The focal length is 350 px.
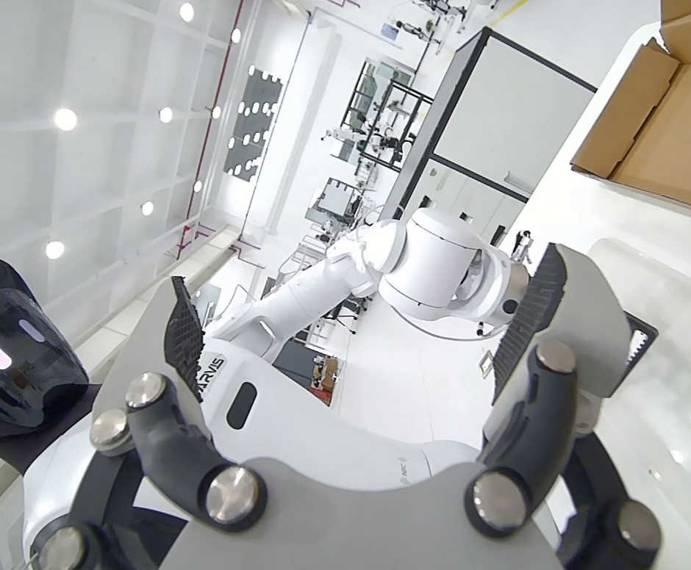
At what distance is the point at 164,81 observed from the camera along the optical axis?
13.865 ft

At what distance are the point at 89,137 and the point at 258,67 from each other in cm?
295.0

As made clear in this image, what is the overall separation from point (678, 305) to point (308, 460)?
46.0 cm

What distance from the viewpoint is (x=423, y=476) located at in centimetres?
46.5

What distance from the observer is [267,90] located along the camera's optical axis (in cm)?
547.0

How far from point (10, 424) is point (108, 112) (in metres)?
4.425

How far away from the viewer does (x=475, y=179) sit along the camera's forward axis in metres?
1.101

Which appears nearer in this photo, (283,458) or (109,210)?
(283,458)

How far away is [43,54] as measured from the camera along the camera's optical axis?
2.831 meters

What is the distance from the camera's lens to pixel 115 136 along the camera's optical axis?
395.5 centimetres

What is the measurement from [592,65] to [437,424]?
2.756 metres

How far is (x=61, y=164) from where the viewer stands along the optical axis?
138.17 inches

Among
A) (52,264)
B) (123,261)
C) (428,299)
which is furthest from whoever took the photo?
(123,261)

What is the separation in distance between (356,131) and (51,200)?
3.715 m

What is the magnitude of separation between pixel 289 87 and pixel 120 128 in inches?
103.41

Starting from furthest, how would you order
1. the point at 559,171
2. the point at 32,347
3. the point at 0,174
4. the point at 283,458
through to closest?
the point at 0,174, the point at 559,171, the point at 32,347, the point at 283,458

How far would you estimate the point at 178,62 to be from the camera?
4307 mm

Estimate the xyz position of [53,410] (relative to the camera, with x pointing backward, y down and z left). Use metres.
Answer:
(-0.444, 0.150, 0.350)

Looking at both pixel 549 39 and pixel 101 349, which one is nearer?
pixel 549 39

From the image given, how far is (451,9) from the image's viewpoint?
457.9 centimetres

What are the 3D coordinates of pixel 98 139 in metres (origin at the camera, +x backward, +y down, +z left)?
(-3.774, -1.533, 2.646)

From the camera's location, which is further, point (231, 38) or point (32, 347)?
point (231, 38)

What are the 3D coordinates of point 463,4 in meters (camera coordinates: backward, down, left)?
(-4.531, -3.994, -1.638)
